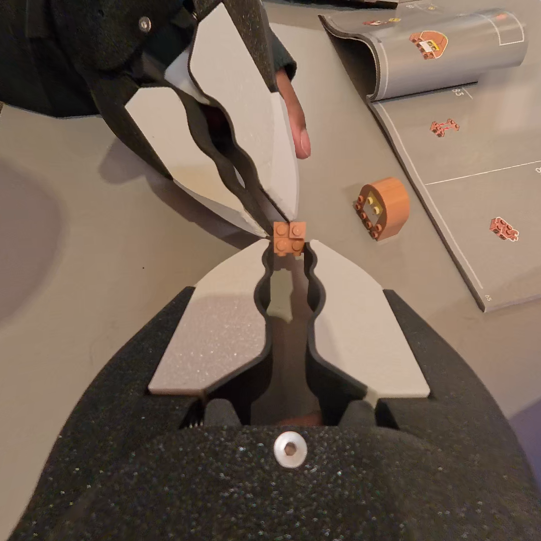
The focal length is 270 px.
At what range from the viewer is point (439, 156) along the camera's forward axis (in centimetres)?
19.6

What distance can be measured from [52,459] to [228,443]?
0.110 ft

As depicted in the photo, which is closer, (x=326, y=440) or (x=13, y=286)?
(x=326, y=440)

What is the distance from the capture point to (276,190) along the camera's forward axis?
0.125m

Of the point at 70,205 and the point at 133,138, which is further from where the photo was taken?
the point at 70,205

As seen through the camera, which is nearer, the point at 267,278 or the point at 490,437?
the point at 490,437

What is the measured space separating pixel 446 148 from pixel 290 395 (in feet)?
0.694

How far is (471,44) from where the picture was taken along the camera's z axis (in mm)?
195

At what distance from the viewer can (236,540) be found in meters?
0.042

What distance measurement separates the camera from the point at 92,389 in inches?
2.63

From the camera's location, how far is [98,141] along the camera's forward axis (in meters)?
0.232

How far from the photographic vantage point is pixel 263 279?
10.0 cm

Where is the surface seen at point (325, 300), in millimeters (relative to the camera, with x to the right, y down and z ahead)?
(19, 9, 89)

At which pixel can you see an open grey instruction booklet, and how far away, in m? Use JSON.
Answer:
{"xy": [491, 236], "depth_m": 0.168}

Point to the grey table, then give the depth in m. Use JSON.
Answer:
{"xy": [71, 254], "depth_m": 0.191}

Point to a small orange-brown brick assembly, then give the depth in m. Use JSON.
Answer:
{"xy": [288, 238], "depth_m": 0.140}

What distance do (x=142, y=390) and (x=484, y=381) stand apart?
0.547ft

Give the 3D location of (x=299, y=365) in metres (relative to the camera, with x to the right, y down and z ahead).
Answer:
(0.017, 0.052, 0.152)

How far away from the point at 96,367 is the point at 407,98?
11.75 inches

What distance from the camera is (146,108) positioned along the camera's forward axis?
0.134 meters
